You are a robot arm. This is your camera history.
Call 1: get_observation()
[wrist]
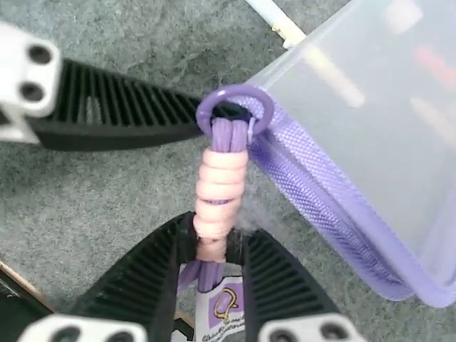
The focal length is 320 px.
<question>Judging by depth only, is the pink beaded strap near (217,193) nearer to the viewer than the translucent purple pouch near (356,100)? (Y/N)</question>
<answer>Y</answer>
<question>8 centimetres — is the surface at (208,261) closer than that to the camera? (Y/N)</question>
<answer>N</answer>
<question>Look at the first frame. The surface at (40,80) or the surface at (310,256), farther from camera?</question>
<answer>the surface at (310,256)</answer>
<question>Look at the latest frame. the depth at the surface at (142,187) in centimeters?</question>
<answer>22.1 centimetres</answer>
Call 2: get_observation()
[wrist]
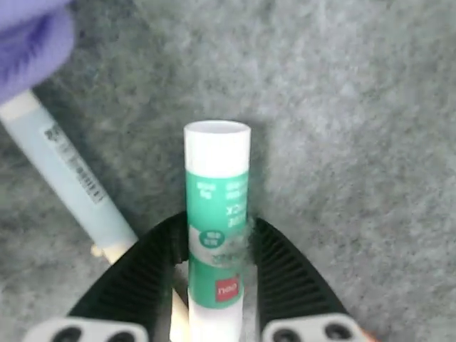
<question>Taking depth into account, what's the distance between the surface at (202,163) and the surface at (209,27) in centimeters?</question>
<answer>4.2 centimetres</answer>
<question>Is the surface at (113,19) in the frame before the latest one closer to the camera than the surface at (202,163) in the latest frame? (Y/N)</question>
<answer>N</answer>
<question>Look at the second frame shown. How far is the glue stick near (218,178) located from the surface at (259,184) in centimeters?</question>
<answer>3.0 centimetres</answer>
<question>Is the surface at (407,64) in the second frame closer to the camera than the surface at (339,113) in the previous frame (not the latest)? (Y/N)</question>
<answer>Y</answer>
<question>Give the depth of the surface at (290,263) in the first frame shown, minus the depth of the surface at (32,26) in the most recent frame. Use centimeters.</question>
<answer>2.6 centimetres</answer>
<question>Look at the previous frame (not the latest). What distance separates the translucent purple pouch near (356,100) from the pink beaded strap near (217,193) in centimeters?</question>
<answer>16.8 centimetres</answer>
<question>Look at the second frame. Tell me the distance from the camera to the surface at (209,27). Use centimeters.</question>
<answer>9.8 centimetres</answer>
